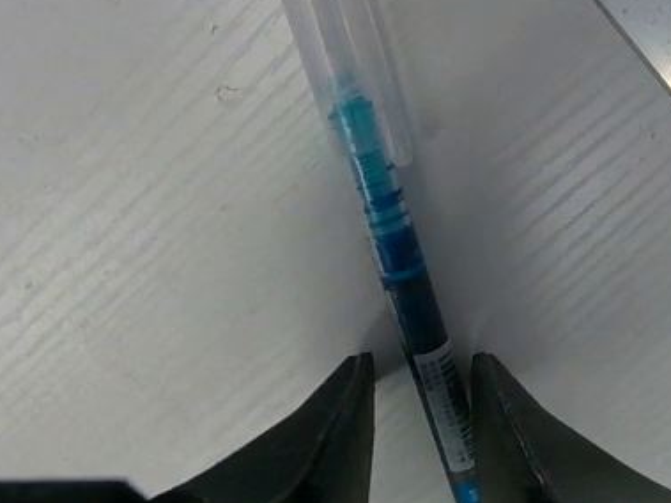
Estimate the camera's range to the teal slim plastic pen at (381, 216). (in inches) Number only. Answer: 5
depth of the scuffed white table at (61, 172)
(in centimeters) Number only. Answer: 15
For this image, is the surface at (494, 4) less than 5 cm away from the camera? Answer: no
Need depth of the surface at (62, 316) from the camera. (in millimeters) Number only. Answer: 157
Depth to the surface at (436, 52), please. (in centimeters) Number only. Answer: 13
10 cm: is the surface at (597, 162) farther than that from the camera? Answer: yes
